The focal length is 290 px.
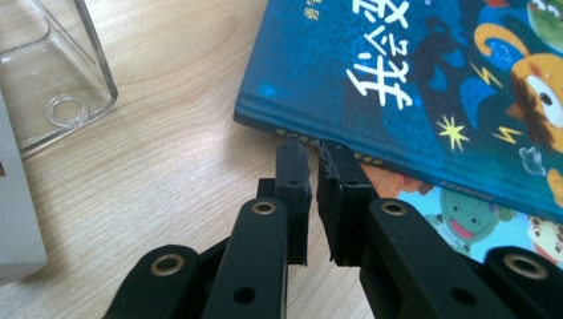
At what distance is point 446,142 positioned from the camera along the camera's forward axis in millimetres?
134

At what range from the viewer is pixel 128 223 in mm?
111

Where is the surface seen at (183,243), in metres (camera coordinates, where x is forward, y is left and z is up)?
(0.114, 0.039, -0.033)

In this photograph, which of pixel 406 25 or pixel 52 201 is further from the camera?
pixel 406 25

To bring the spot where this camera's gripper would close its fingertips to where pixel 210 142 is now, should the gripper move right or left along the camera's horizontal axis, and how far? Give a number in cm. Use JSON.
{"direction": "left", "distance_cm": 4.3}

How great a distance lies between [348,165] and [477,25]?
0.526 feet

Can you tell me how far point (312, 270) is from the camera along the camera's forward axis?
4.87 inches

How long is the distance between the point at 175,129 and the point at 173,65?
0.036 meters

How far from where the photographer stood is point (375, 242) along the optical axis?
69 millimetres

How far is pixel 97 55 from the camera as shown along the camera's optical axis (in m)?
0.098

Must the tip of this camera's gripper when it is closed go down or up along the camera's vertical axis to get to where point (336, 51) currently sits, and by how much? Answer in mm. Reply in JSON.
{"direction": "up", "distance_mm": 51}

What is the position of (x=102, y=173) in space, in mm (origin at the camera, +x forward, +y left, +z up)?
(116, 72, -6)

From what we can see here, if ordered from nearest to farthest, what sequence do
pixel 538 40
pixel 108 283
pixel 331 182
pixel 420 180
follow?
1. pixel 331 182
2. pixel 108 283
3. pixel 420 180
4. pixel 538 40

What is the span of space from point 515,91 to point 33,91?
24.1 cm

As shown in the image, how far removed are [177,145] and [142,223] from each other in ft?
0.118

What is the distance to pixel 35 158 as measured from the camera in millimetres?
111

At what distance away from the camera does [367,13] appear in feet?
0.504

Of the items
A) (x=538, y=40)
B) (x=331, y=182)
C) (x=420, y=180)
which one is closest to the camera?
(x=331, y=182)

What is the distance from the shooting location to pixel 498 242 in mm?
130

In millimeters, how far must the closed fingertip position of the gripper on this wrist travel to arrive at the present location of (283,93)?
31

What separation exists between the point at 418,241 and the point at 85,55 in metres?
0.155

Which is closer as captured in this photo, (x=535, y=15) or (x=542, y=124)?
(x=542, y=124)

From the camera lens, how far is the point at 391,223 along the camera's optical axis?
0.219ft

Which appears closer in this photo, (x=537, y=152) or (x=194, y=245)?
(x=194, y=245)

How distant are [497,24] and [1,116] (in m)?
0.263

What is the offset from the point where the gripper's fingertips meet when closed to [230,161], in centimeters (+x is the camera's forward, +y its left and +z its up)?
(2.1, 3.3, 0.1)

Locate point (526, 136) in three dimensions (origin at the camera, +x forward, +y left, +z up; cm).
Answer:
(15.0, -12.8, 1.2)
